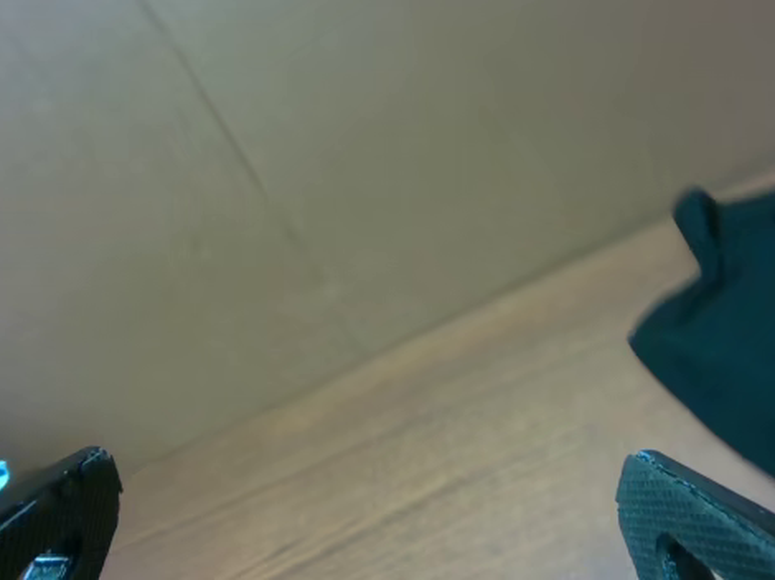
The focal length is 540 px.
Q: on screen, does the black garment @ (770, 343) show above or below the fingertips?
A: Above
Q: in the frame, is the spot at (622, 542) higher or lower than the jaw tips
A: Lower
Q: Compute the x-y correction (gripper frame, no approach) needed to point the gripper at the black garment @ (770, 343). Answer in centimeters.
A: Right by 26.8 centimeters, down by 11.4 centimeters
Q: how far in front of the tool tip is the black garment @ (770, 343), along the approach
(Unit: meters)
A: 0.235 meters
